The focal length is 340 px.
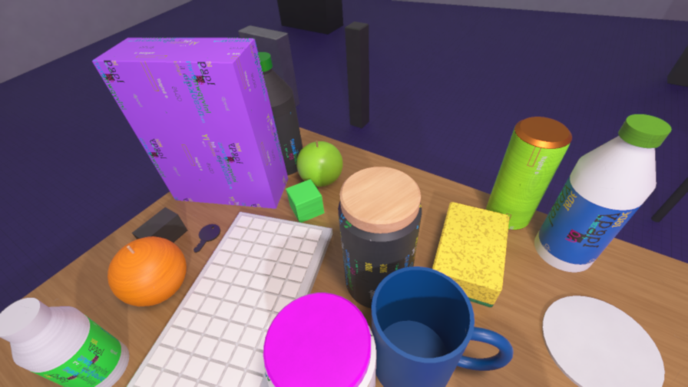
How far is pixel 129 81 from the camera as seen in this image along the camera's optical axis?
356mm

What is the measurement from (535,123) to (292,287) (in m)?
0.308

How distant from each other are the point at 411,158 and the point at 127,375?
1400 millimetres

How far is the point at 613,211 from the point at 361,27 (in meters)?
1.351

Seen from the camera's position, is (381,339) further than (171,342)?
No

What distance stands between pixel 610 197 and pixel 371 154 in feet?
1.041

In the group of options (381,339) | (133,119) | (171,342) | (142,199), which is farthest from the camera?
(142,199)

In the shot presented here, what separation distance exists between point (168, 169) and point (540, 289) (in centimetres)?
47.2

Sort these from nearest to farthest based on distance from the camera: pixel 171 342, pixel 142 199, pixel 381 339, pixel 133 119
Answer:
pixel 381 339, pixel 171 342, pixel 133 119, pixel 142 199

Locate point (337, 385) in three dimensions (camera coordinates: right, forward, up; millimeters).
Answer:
(-4, 215, -123)

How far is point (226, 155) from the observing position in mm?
411

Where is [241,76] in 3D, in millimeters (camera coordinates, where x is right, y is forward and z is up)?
(-104, 341, 119)

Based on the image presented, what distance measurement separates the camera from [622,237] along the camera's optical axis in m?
1.201

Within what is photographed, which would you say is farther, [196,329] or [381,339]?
[196,329]

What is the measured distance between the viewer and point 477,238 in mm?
368

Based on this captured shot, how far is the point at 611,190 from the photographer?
0.960ft

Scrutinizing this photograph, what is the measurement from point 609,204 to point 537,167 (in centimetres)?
6.9

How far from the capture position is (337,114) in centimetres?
188.8

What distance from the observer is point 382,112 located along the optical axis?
1872mm

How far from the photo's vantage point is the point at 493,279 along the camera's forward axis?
0.332 m

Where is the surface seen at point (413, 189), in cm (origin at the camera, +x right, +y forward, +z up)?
(5.8, 27.8, 0.3)

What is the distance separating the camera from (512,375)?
305mm

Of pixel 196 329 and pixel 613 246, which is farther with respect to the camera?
pixel 613 246
